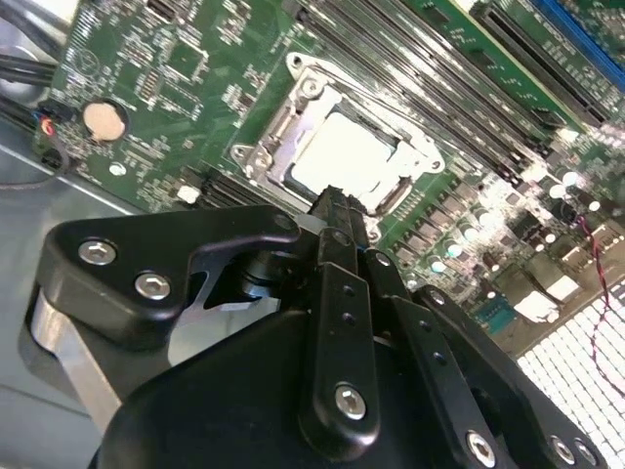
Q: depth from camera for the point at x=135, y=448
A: It's about 4.9cm away.
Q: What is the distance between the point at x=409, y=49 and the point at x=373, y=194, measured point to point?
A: That's roughly 7.5cm.
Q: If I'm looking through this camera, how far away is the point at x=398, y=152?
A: Depth: 20.6cm.
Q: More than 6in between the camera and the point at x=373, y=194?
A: yes
